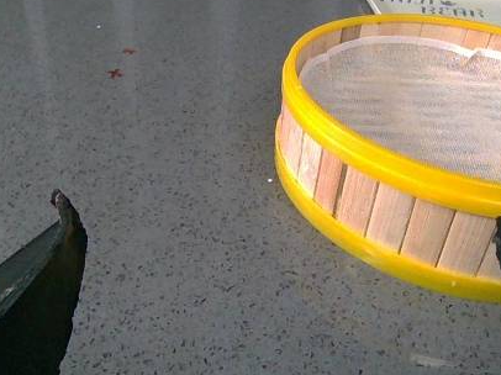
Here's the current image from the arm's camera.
How distant is the basket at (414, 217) from the gripper fingertips? No need to be exact. Use a full sentence. The distance separating the basket from the fingertips is 146 mm.
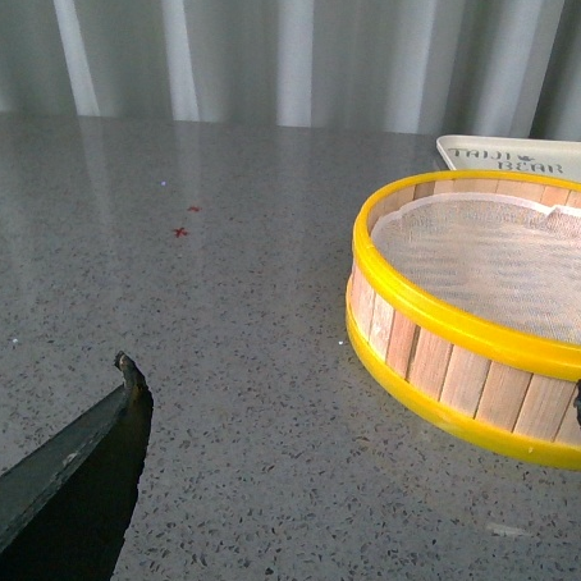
How distant is the basket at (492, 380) from the gripper fingertips? No need to be exact. Use a full sentence. The distance separating the basket from the fingertips is 146 mm.
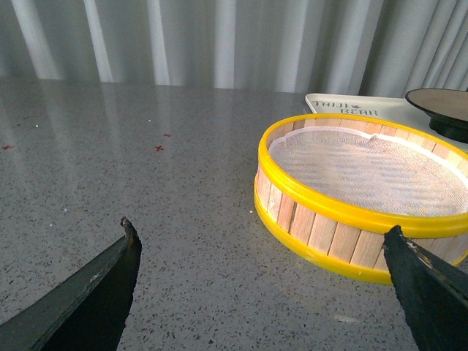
How distant is the basket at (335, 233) from the gripper fingertips? No need to be exact. Use a full sentence. The distance separating the basket from the fingertips is 147 mm.
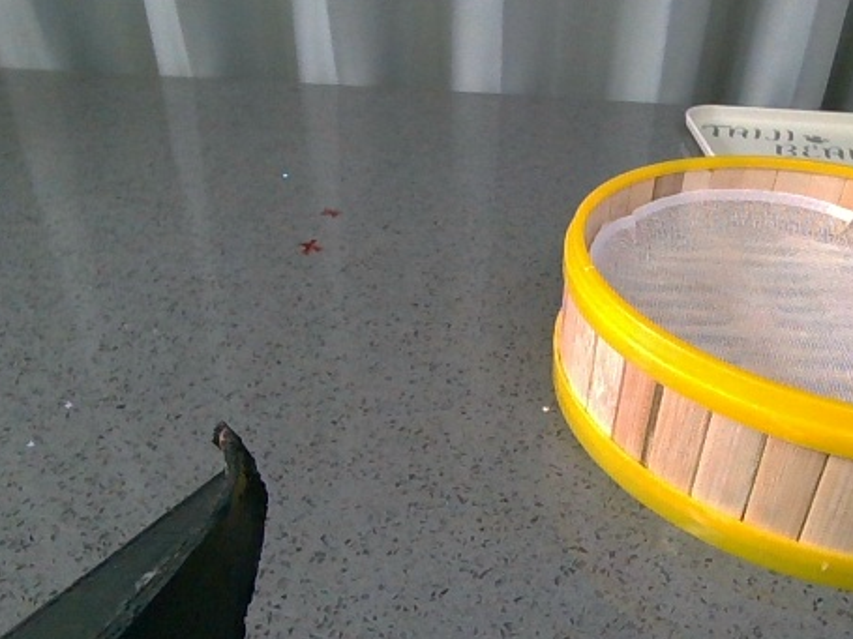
How distant is the basket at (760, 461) from the gripper fingertips? No need to be exact. Use a full sentence. The distance separating the basket from the fingertips is 145 mm.
